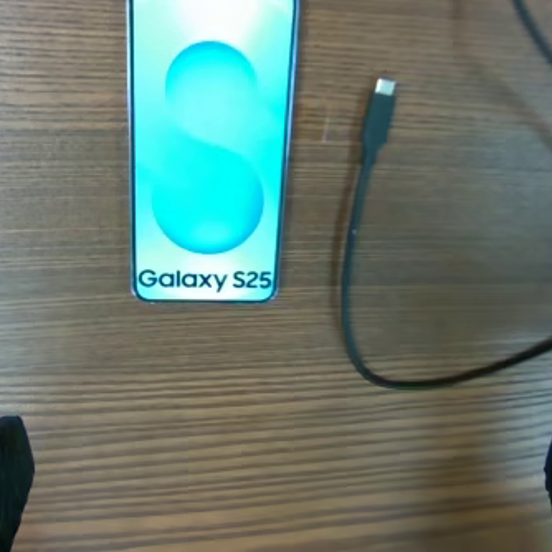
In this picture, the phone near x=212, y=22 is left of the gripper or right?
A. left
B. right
A
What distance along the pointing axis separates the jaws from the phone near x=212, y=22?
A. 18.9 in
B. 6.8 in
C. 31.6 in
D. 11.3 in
B
